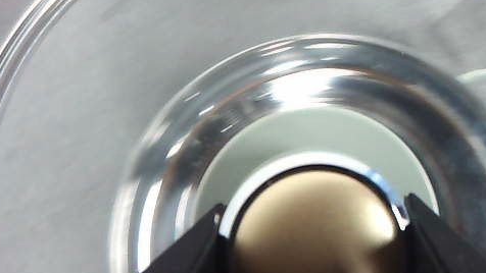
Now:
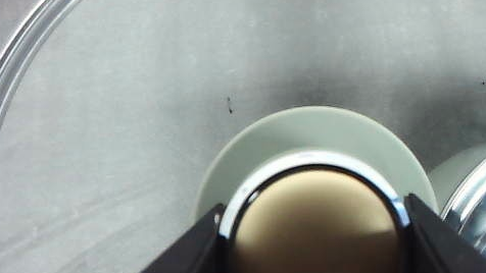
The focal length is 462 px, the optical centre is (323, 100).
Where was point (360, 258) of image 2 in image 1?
moved
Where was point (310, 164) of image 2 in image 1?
moved
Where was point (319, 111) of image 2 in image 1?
moved
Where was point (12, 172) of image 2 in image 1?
out of view
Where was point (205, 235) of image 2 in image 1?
on the gripper
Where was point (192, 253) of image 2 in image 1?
on the gripper
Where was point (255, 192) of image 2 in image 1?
moved
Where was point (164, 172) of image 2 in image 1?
out of view
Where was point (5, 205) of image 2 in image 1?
out of view
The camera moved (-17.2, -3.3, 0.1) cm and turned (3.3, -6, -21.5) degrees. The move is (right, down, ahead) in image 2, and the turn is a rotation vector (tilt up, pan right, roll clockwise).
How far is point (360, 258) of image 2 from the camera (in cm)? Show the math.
In image 1: it moved, so can't triangulate
Depth ≈ 10.3 cm
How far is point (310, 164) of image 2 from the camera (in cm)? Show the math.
In image 1: it moved, so can't triangulate
Depth ≈ 10.8 cm
